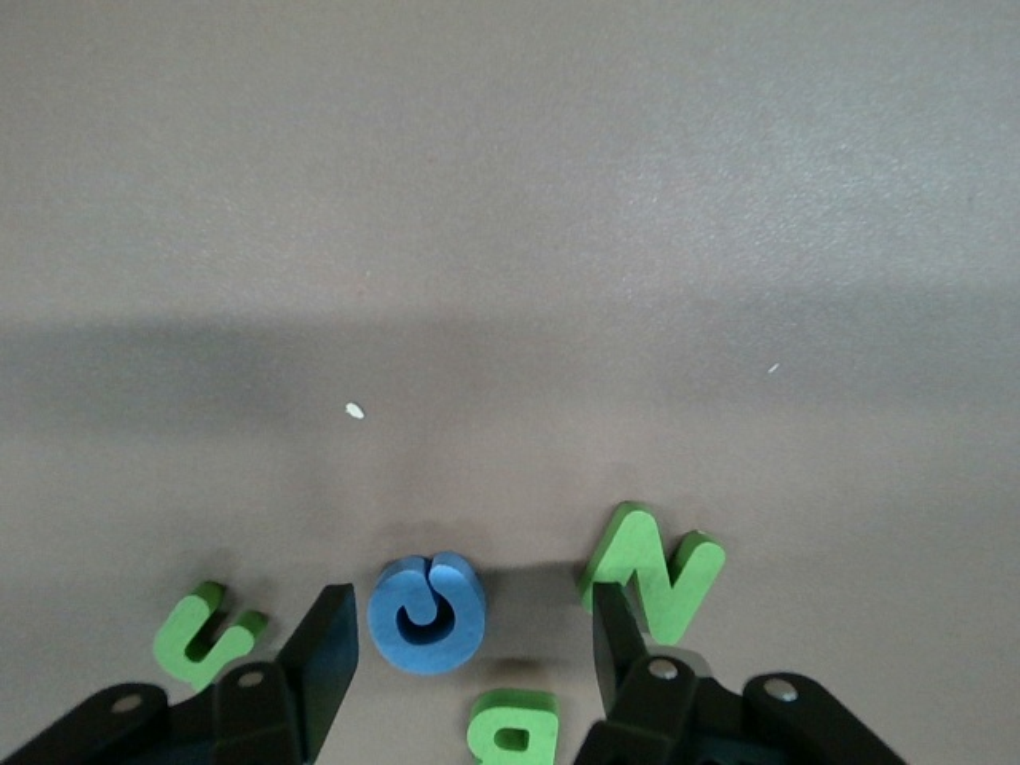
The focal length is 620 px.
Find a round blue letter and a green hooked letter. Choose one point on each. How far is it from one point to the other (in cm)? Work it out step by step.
Round blue letter: at (427, 612), depth: about 16.1 cm
Green hooked letter: at (177, 643), depth: about 16.4 cm
Offset in the image plane: about 6.8 cm
Depth offset = 16.4 - 16.1 = 0.3 cm
Straight-line distance = sqrt(offset in the image plane^2 + depth offset^2) = sqrt(6.8^2 + 0.3^2) = 6.8 cm
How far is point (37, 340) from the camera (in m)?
0.160
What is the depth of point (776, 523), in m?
0.166
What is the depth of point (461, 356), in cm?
16.0
